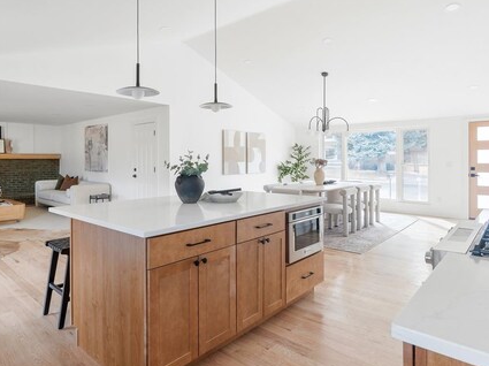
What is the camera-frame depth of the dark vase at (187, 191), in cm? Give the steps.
Edges: (174, 186), (204, 186)
Real span parallel to the image plane ≈ 22.5 cm
Apparent span = 204 - 174 = 30 px
Focal length ≈ 340 px
Depth = focal length × real span / apparent span = 340 × 22.5 / 30 = 255.0 cm
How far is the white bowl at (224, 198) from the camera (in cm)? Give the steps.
Edges: (200, 198), (240, 197)
Real span parallel to the image plane ≈ 31.0 cm
Apparent span = √((240 - 200)² + (198 - 197)²) = 40 px
Depth = focal length × real span / apparent span = 340 × 31.0 / 40 = 263.5 cm
